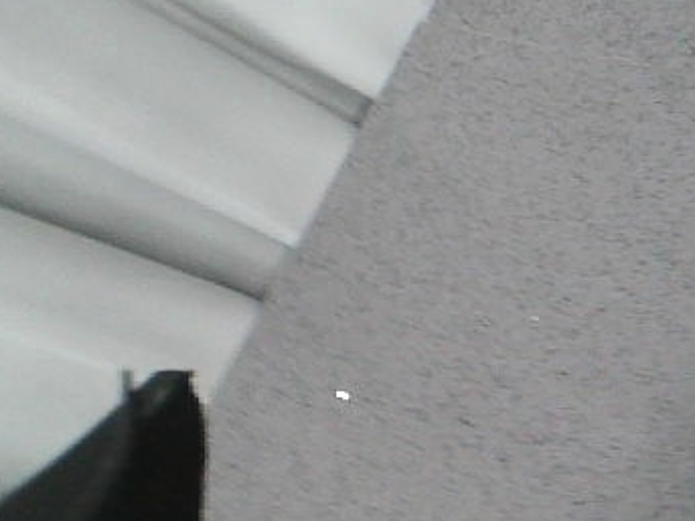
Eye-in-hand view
Operator: What's the z-distance of the surface at (400, 240) from the camera?
Robot: About 60.2 centimetres.
Operator: What's the spatial distance between the surface at (537, 122) and the surface at (341, 23)?
Robot: Roughly 14.4 centimetres in a straight line.
Operator: Distance of the surface at (519, 173) from the lens?
Robot: About 56.5 centimetres from the camera.
Operator: Could you estimate how far the surface at (537, 122) is from the camera?
Robot: 56.9 centimetres.
Operator: What's the camera depth reading for the surface at (402, 394)?
Robot: I'd estimate 56.1 centimetres.
Operator: For this image, determine the depth of the surface at (21, 55).
Robot: The surface at (21, 55) sits about 49.4 centimetres away.
